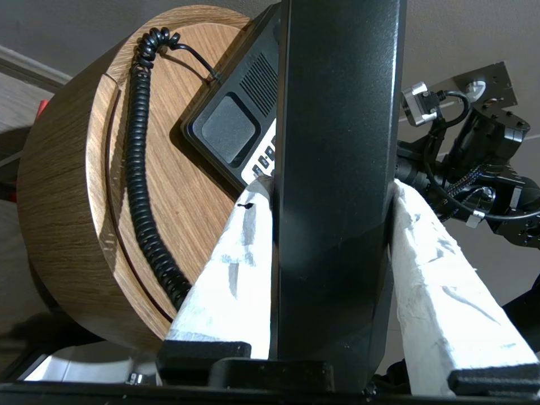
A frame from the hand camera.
The camera depth at the handset at [337, 140] is 8.9 cm.
Measured from the camera, the closer of point [359, 109] and point [196, 115] is point [359, 109].
The distance between the lens and point [74, 356] is 57.5 cm.
The camera's distance to point [149, 147] comes out to 33.4 cm.
